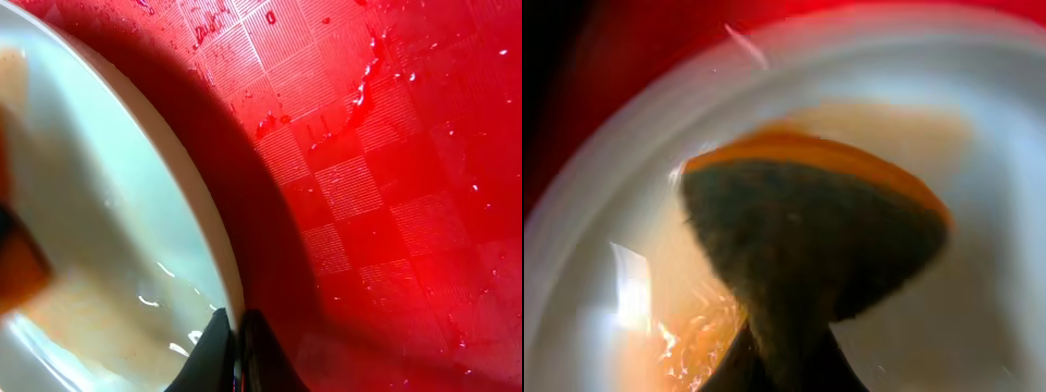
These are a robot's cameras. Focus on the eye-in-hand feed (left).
Measured from the camera, pixel (103,246) is 12 centimeters away.
Measured from the camera, the tray @ (384,217) is 8 centimeters away.
Measured from the camera, pixel (115,305) is 13 centimeters away.
Measured from the camera, pixel (95,286) is 13 centimeters away.
Measured from the camera, pixel (494,140) is 7 centimeters away.
Measured from the camera, pixel (426,274) is 8 centimeters away.
Along the camera's viewing axis, pixel (158,142) is 9 centimeters out.
Measured point to point, pixel (103,246) and the tray @ (384,217) are 9 centimeters apart.
